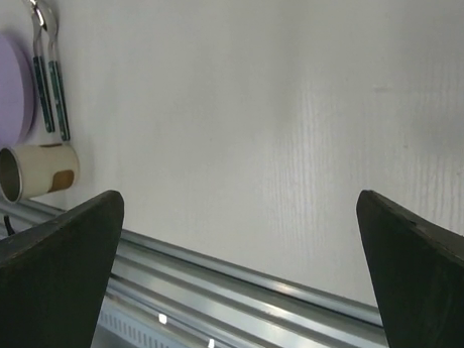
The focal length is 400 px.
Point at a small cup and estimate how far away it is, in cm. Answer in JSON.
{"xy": [30, 171], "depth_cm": 50.6}
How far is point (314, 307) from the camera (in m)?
0.346
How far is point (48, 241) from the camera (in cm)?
9.3
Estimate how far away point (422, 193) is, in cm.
28.0
